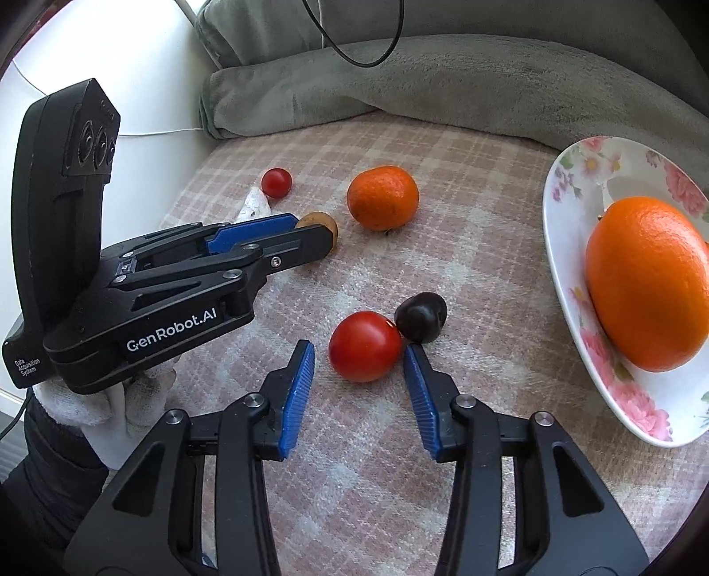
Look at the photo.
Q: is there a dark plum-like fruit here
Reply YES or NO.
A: YES
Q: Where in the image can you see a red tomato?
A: (364, 346)
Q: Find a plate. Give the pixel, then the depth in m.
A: (563, 266), 0.09 meters
